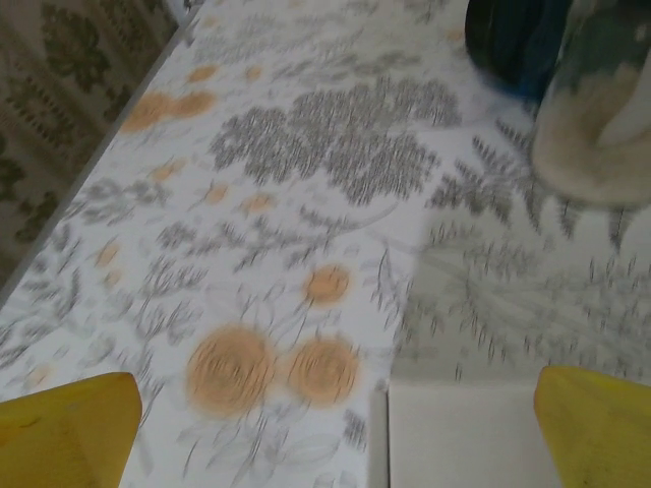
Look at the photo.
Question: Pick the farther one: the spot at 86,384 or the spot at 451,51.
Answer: The spot at 451,51

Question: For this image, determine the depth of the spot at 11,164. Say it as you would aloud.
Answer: Twelve inches

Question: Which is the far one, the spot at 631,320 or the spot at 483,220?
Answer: The spot at 483,220

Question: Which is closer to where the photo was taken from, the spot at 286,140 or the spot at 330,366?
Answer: The spot at 330,366

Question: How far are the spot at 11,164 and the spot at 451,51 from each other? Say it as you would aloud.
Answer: Thirteen inches

